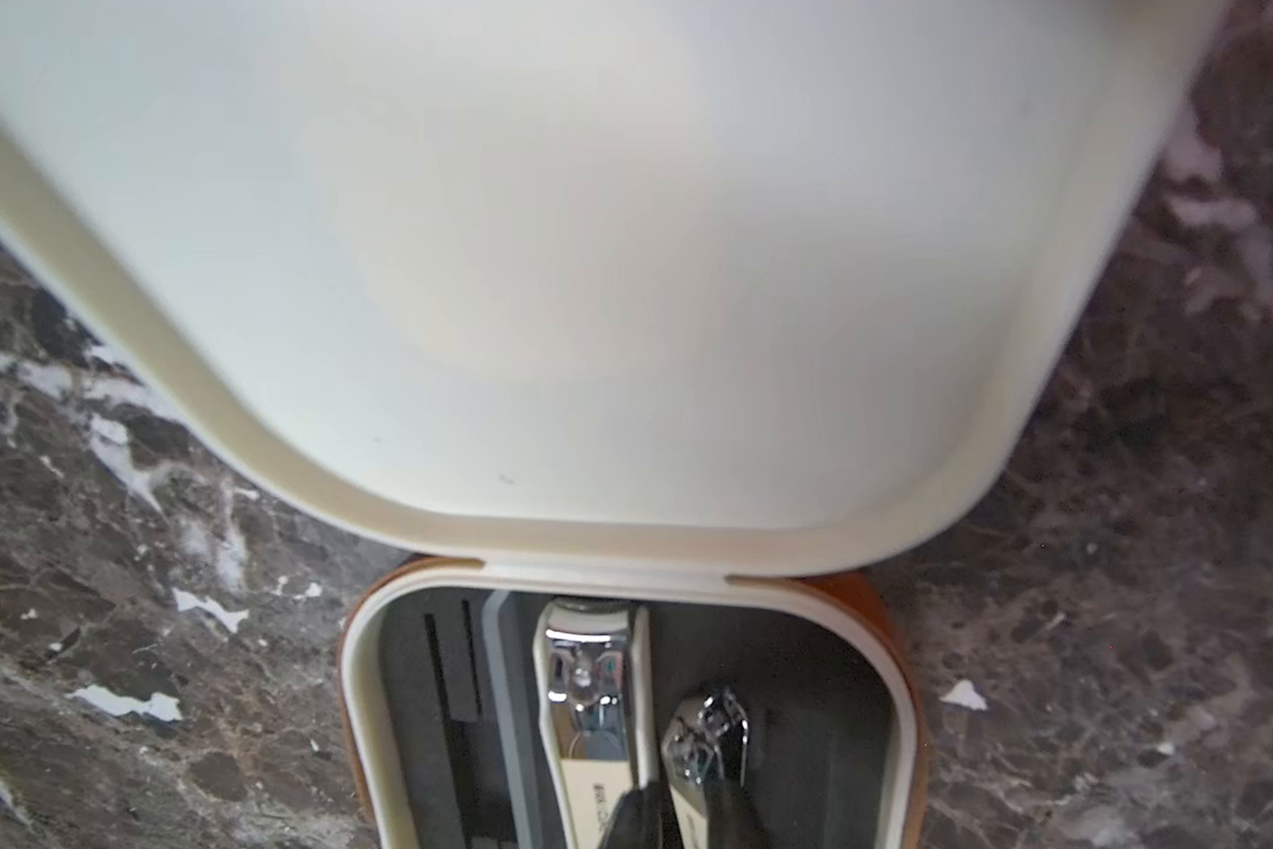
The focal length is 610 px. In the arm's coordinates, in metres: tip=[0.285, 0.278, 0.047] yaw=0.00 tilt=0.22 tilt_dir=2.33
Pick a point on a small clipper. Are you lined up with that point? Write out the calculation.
Small clipper: pixel (590, 638)
Going straight down, the gripper lands at: (694, 738)
Error right in the image ≈ -0.018 m
Error up in the image ≈ 0.019 m
Image right, in the arm's axes = (cos(yaw), sin(yaw)) = (cos(0.00), sin(0.00)) = (1.000, 0.000)
Image up, in the arm's axes = (-sin(yaw), cos(yaw)) = (0.000, 1.000)
Move = error right × image right + error up × image up = -0.018 × (1.000, 0.000) + 0.019 × (0.000, 1.000) = (-0.018, 0.019) m
Goal = tip + move = (0.285, 0.278) + (-0.018, 0.019) = (0.267, 0.297) m
Length of the move = √((-0.018)² + 0.019²) = 0.026 m
Lined up (within 0.02 m)? 0.026 ≥ 0.02, so no
